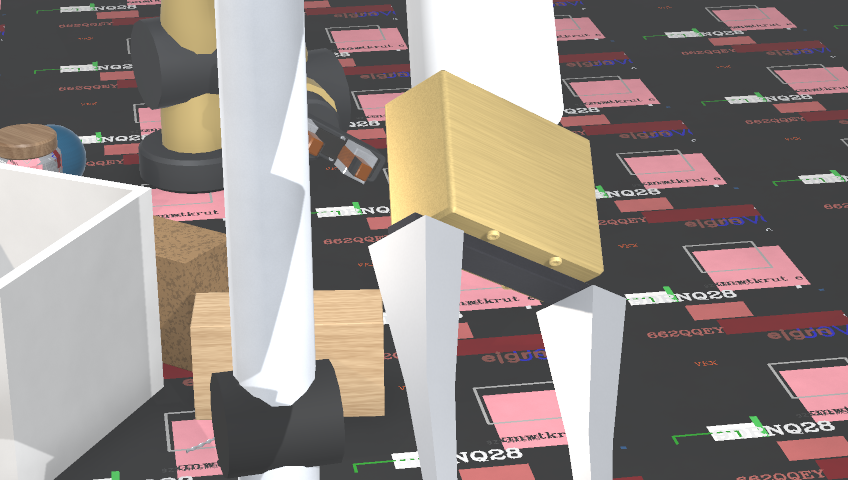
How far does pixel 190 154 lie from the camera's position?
1.955 metres

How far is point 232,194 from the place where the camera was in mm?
1111

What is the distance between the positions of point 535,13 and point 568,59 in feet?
5.138

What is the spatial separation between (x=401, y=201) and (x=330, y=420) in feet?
1.441

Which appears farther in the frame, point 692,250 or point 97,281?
point 692,250

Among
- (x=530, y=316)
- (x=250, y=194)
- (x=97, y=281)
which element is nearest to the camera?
(x=250, y=194)

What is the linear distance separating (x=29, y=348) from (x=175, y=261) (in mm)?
205

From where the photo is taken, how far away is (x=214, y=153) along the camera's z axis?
1957 millimetres

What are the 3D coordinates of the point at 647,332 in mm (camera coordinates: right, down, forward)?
(187, 77, 1664)

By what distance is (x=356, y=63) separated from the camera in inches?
91.55

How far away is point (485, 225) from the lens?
0.728 m

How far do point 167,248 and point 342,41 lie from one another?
0.858 meters

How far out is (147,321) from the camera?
60.51 inches

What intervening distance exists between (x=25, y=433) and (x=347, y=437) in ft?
0.804

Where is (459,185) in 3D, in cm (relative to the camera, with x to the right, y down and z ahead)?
(1.3, -2.0, 72.4)

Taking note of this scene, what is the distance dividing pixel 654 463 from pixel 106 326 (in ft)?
1.374

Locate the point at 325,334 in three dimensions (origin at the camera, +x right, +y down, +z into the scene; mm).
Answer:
(-74, 71, 1501)

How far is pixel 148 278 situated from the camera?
1.528 metres

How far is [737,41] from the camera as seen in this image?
7.862ft

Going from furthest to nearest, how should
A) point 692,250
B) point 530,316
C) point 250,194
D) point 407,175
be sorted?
point 692,250, point 530,316, point 250,194, point 407,175

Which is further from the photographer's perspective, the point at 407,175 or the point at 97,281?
the point at 97,281

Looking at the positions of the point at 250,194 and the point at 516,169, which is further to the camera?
the point at 250,194

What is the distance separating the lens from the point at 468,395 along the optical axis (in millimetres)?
1562
